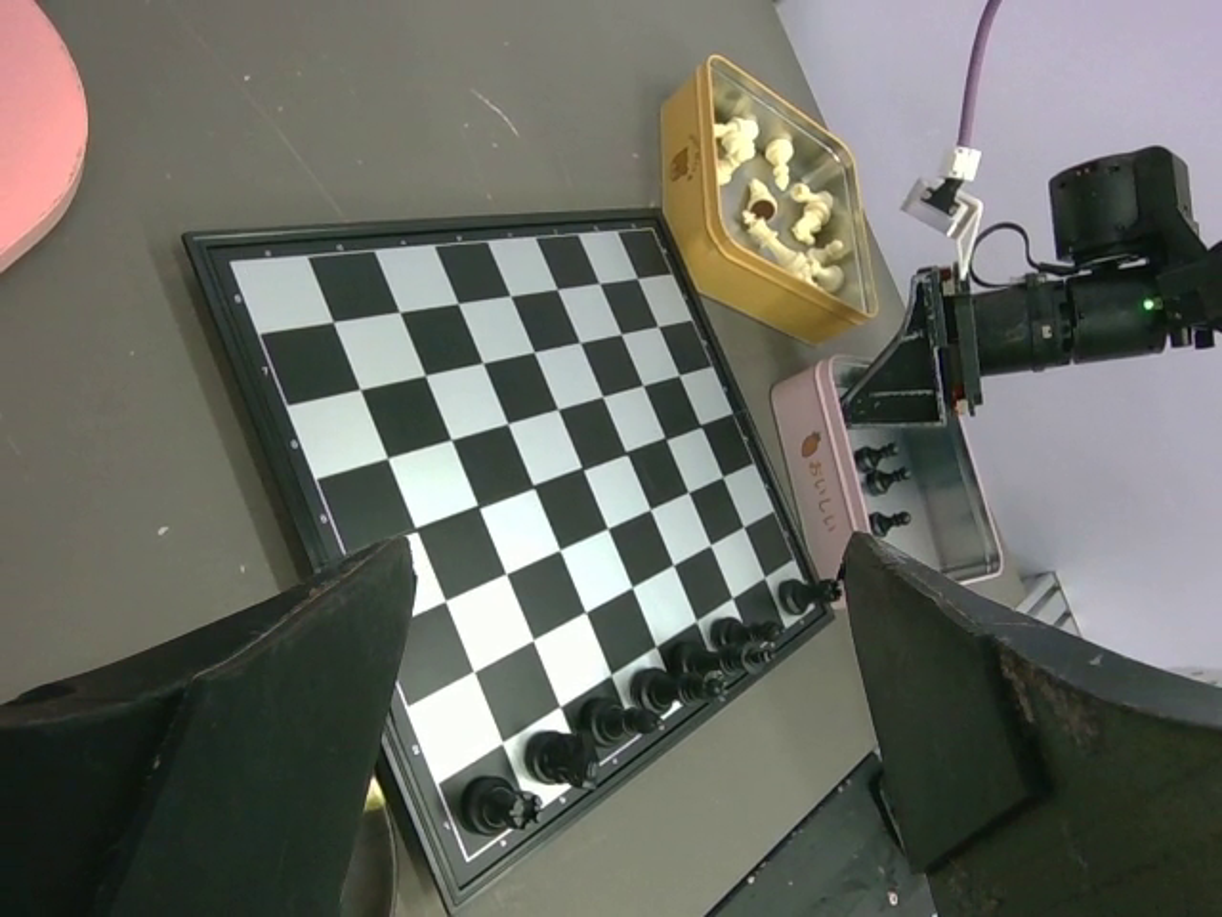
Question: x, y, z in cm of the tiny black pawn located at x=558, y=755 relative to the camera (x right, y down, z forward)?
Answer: (-2.8, 13.5, 33.9)

